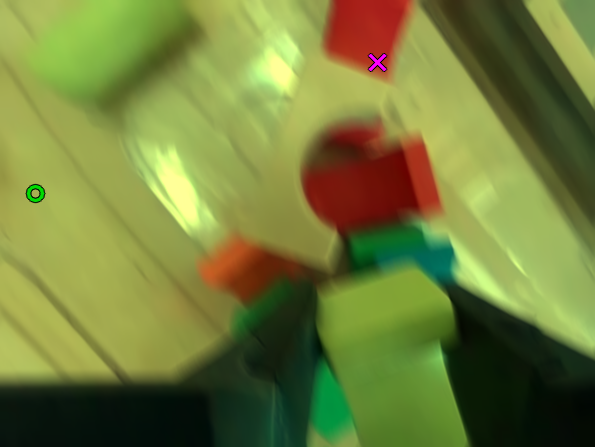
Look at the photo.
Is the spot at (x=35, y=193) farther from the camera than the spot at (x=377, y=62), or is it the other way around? The spot at (x=35, y=193) is the more distant one.
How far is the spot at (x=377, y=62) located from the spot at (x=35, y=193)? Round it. About 0.16 meters, straight-line.
